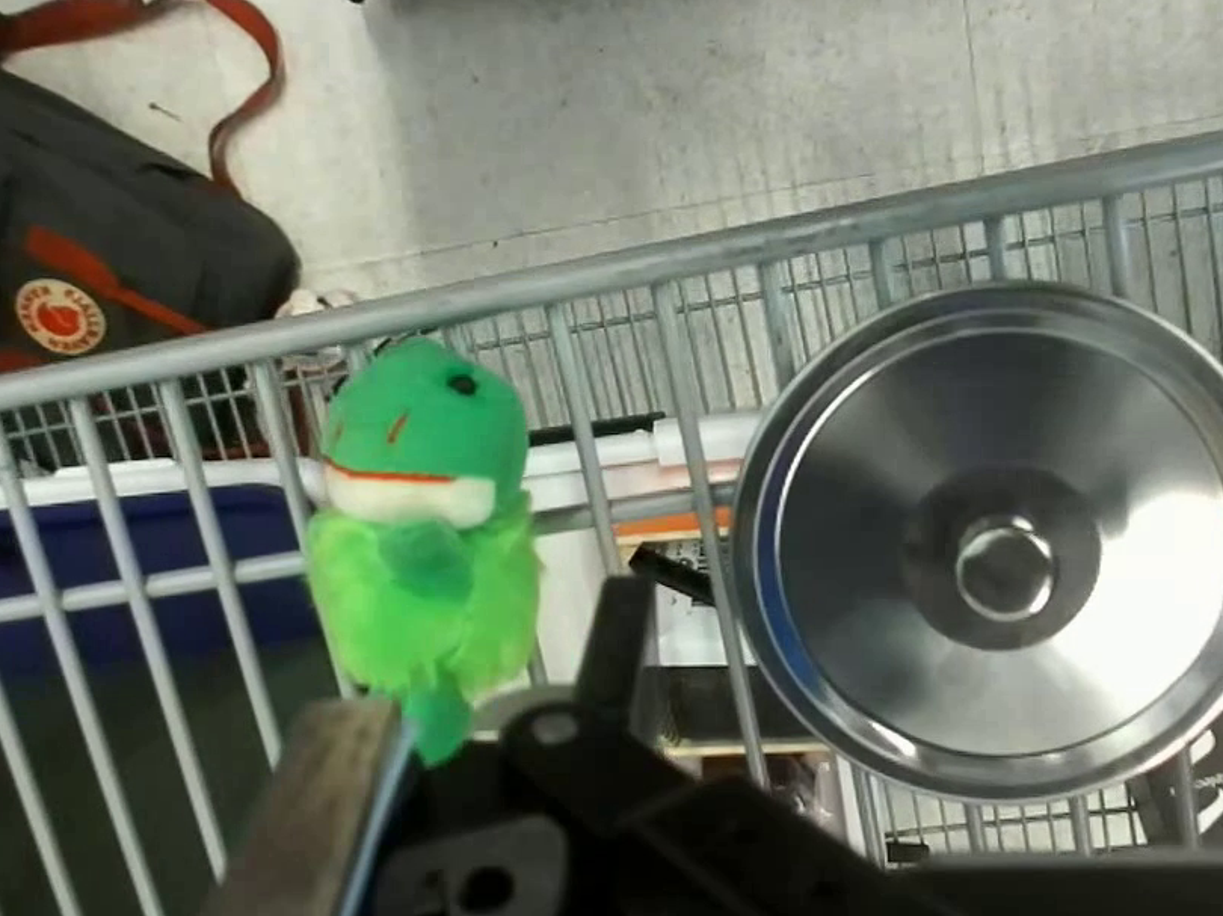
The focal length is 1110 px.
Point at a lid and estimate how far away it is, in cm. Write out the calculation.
Position in the image: (1009, 492)
Edges: (1010, 284), (1010, 799)
Apparent size = 799 - 284 = 515 px
Physical size ≈ 10.0 cm
Depth = focal length · physical size / apparent size = 1110 · 10.0 / 515 = 21.6 cm
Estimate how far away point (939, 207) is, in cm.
21.5
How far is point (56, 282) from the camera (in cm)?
86.7
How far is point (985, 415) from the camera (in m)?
0.216
